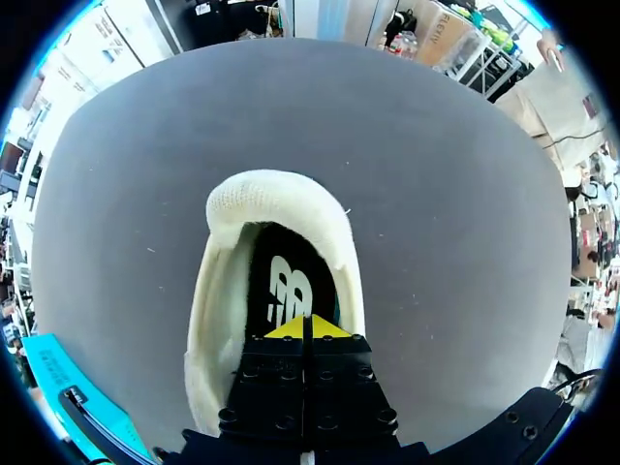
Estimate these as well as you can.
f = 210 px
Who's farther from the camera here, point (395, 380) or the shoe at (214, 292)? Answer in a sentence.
Of the two, point (395, 380) and the shoe at (214, 292), the farther is point (395, 380).

